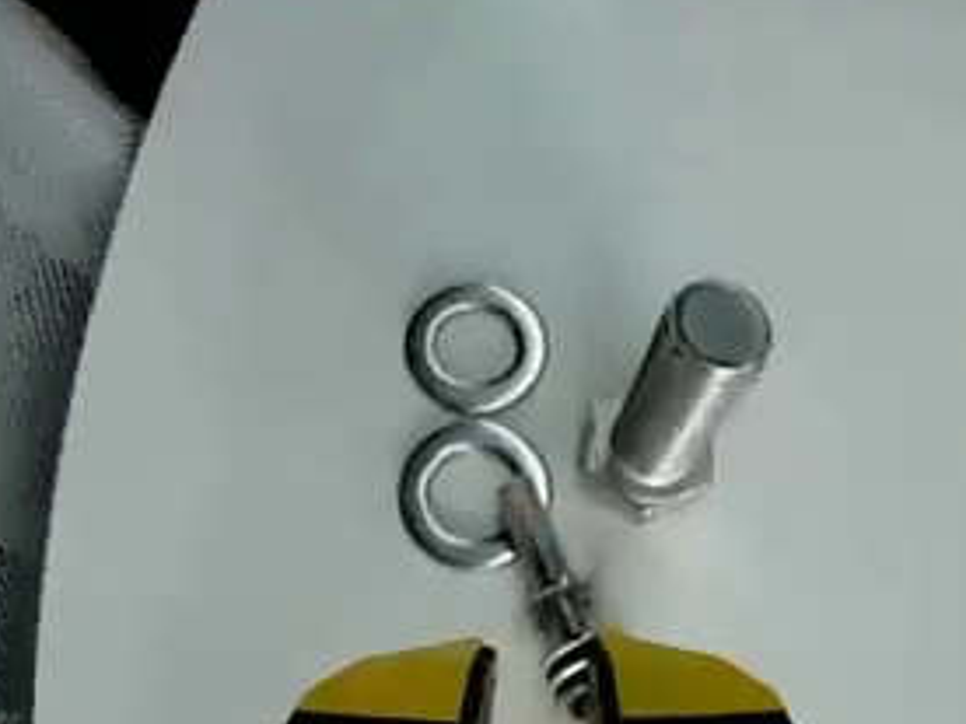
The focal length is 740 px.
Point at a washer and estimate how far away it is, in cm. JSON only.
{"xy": [467, 299], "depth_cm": 19.7}
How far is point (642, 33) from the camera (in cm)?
26.1
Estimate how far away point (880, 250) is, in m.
0.214
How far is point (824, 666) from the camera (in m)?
0.151
